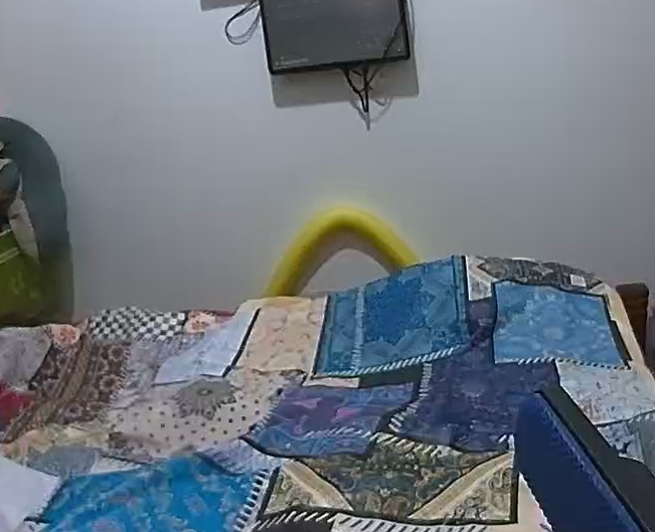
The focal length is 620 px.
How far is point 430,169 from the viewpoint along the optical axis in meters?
1.754

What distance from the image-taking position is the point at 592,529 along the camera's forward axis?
0.321 feet

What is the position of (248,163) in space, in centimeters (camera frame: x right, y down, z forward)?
(-23.4, -30.4, 182.1)

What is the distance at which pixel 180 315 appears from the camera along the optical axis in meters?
1.286

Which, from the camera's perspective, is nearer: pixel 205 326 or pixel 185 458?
pixel 185 458

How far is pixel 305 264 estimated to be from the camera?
1.870m

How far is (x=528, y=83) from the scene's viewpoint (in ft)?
5.379

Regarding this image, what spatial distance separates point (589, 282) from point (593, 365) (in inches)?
9.89

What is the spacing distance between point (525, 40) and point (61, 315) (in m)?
1.713

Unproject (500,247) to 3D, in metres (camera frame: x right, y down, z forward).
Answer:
(0.511, -0.048, 1.789)

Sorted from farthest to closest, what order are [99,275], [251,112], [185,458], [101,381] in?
[99,275] > [251,112] > [101,381] > [185,458]

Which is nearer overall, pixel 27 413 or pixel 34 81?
pixel 27 413

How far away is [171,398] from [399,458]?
37.4 centimetres

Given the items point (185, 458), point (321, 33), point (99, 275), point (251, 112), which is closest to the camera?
point (185, 458)

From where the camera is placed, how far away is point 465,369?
2.694 feet

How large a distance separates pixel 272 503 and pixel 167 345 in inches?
28.11

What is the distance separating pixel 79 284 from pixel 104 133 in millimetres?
532

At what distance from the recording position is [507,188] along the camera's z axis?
5.699 feet

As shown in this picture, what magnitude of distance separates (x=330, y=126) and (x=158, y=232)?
0.642 meters

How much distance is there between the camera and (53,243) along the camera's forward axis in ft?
5.919

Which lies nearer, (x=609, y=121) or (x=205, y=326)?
(x=205, y=326)

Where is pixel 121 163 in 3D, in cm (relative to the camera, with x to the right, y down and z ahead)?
(-64.8, -32.2, 187.2)

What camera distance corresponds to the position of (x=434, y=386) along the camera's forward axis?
33.49 inches
